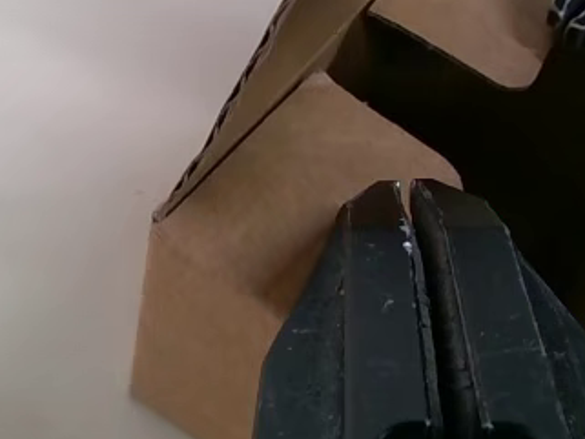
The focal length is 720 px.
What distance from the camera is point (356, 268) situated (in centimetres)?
7.1

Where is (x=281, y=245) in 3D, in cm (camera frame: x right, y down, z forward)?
(-0.1, 0.3, 9.7)

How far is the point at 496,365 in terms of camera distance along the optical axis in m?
0.06

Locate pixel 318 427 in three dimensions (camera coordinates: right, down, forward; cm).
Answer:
(0.2, 1.7, 6.0)

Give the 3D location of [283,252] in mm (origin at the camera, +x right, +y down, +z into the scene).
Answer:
(-1, 4, 96)

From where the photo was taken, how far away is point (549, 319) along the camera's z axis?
0.218 feet

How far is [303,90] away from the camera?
4.59 inches

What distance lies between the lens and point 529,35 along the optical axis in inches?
5.15

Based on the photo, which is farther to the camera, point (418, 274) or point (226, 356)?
point (226, 356)

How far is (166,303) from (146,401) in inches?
1.18

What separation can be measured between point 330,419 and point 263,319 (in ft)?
0.12

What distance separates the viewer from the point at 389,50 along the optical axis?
0.461 ft

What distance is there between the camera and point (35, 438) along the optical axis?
0.406 ft

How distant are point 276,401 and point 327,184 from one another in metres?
0.05

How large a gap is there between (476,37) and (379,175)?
0.130ft

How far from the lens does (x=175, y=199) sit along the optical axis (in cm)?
9.8

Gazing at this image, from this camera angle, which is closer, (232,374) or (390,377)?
(390,377)

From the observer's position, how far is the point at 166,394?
12.3 centimetres

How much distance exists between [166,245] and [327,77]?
43 millimetres
